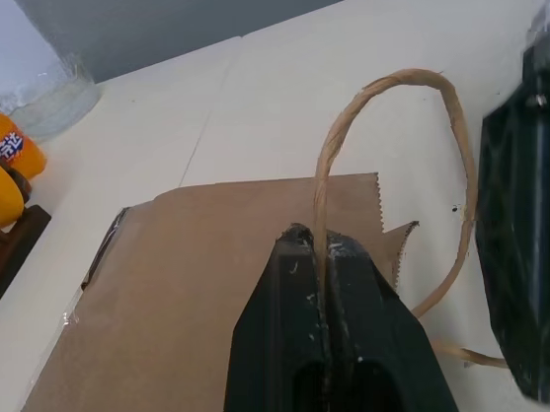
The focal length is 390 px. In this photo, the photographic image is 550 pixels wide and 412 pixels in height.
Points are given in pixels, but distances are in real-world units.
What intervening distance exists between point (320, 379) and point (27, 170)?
56.7 centimetres

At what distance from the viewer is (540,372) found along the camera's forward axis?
78 mm

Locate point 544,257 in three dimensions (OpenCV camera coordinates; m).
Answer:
(0.058, 0.011, 0.083)

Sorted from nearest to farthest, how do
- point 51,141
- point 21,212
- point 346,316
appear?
point 346,316 < point 21,212 < point 51,141

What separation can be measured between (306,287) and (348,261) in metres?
0.010

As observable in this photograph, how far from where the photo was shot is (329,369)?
6.1 centimetres

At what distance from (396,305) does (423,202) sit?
0.201 meters

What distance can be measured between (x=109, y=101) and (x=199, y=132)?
0.281 m

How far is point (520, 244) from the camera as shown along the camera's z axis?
0.087 m

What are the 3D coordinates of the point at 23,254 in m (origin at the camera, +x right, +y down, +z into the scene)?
(-0.250, 0.049, 0.388)

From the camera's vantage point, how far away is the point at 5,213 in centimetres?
39.1

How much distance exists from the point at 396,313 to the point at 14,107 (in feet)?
2.520

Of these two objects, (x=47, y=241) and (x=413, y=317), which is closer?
(x=413, y=317)

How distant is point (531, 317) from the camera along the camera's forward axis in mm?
81

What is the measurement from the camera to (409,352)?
0.060 metres

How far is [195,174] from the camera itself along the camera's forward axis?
38.9cm

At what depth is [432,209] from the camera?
0.245m

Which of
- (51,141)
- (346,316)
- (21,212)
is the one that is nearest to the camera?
(346,316)

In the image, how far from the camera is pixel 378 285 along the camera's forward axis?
69 mm

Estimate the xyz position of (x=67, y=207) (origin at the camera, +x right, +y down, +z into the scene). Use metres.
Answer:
(-0.236, 0.002, 0.446)

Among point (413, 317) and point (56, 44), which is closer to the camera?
point (413, 317)

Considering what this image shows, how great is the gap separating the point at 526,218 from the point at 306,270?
5.4cm

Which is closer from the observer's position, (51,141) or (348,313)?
(348,313)
